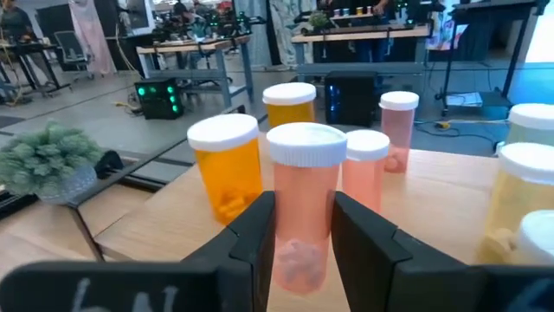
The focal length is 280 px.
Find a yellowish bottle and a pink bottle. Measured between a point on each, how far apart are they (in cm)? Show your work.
Yellowish bottle: at (289, 98), depth ≈ 23.2 cm
Pink bottle: at (399, 103), depth ≈ 20.8 cm
Gap in the image plane ≈ 8.2 cm
Depth gap = 23.2 − 20.8 = 2.4 cm
Straight-line distance = √(gap in the image plane² + depth gap²) = √(8.2² + 2.4²) = 8.5 cm
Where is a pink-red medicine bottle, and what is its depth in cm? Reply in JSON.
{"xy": [306, 143], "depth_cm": 8.4}
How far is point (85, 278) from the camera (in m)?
0.033
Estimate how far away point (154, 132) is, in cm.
313.5
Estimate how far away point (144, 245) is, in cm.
18.3
